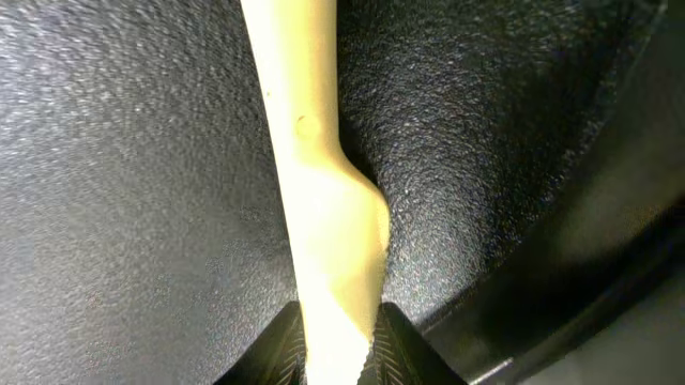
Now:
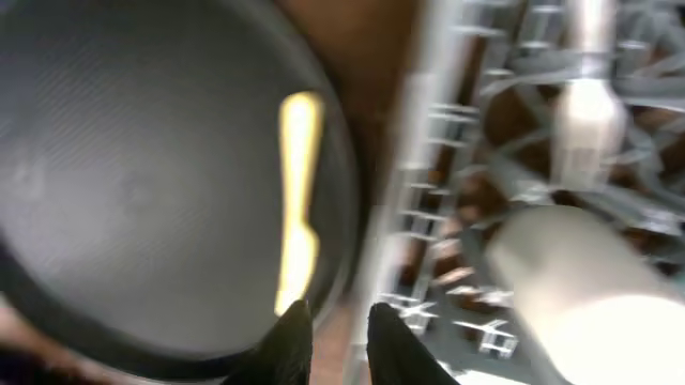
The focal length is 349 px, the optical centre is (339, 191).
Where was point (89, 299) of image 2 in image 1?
out of view
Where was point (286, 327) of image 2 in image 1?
on the gripper
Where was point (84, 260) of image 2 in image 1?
out of view
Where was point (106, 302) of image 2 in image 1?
out of view
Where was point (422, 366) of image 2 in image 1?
on the gripper
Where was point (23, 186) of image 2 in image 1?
out of view
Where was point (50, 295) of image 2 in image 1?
out of view
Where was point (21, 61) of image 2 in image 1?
out of view
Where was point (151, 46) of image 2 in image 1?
out of view
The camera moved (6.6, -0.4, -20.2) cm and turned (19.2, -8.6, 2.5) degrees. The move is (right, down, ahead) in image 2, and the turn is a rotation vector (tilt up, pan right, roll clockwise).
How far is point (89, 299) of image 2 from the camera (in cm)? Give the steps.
In image 1: out of view, so can't triangulate
Estimated depth ≈ 32.8 cm
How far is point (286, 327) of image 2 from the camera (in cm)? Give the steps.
In image 1: it moves with the camera, so can't triangulate
Estimated depth ≈ 7.5 cm
